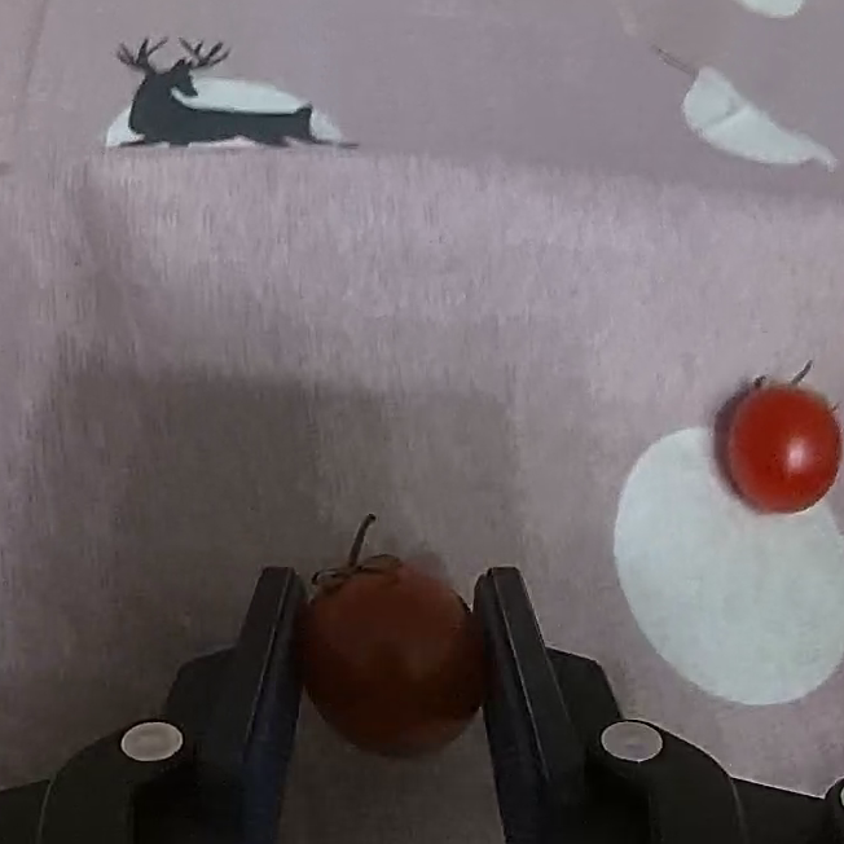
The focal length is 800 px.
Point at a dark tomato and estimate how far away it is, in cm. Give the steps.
Location: (395, 660)
Opposite edges: (327, 724), (450, 585)
Span in pixels = √((450 − 327)² + (724 − 585)²) = 186 px
True span ≈ 2.6 cm
Depth = focal length × true span ÷ span in pixels = 800 × 2.6 ÷ 186 = 11.2 cm
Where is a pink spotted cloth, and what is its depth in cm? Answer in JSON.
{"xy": [272, 304], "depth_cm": 17.0}
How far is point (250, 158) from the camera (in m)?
0.177
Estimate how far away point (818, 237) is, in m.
0.214
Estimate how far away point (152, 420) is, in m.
0.145
